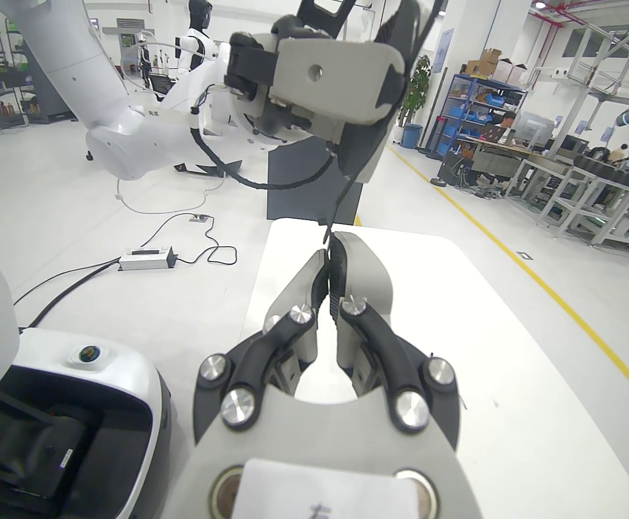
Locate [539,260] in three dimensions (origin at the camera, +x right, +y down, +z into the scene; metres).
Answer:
(2.028, 0.117, 2.179)

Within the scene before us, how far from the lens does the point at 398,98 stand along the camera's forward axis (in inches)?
2.63

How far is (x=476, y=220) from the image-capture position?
107.45 inches

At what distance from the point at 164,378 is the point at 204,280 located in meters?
0.59

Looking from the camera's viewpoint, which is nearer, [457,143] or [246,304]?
[246,304]

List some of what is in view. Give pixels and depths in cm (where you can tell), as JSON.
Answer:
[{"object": "black zip tie", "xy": [340, 198]}, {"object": "white label", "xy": [319, 497], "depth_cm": 4.4}]

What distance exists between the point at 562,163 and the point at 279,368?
450.2 centimetres

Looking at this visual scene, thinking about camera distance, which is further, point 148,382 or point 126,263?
point 126,263

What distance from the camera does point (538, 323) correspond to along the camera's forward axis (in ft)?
4.88

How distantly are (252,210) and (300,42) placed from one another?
221.3 centimetres

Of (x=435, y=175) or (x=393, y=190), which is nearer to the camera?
(x=393, y=190)

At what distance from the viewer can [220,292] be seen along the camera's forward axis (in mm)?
1346

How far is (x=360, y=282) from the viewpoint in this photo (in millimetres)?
101

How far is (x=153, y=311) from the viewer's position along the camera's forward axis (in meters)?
1.16

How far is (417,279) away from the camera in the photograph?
1.934 feet

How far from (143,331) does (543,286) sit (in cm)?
274.2

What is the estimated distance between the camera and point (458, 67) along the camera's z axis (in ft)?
14.66

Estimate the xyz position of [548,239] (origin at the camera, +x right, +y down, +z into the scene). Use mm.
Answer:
(2522, -98, 2593)
